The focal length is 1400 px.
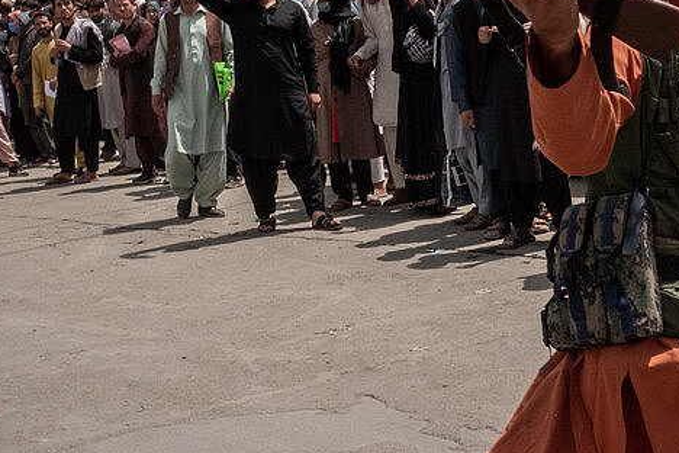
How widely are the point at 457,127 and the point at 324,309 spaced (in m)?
2.44

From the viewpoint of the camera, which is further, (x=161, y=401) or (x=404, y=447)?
(x=161, y=401)

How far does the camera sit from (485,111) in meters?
8.82

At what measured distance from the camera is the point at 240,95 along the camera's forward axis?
33.4ft

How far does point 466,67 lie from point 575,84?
21.8ft

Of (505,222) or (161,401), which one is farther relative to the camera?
(505,222)

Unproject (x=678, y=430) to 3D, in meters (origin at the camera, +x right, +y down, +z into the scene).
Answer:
(0.61, 0.37, 2.50)

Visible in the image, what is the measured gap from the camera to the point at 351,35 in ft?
35.7

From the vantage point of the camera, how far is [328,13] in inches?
431

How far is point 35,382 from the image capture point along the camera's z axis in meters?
6.71

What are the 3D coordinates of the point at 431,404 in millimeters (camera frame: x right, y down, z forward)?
(371, 713, 5611)

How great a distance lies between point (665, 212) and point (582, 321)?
0.26 m

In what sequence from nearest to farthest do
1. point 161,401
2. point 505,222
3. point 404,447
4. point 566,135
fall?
point 566,135 → point 404,447 → point 161,401 → point 505,222

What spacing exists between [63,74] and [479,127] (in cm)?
744

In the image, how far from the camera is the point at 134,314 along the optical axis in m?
8.03

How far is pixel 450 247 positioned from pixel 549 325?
20.7ft

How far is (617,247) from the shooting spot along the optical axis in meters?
2.58

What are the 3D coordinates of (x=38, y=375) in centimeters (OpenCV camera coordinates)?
(-143, 71, 685)

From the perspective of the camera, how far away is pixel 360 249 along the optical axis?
933 cm

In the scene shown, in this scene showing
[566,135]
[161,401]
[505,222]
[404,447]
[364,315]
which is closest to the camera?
[566,135]

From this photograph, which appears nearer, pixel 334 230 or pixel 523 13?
pixel 523 13

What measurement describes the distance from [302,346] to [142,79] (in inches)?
288

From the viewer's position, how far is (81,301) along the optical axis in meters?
8.58
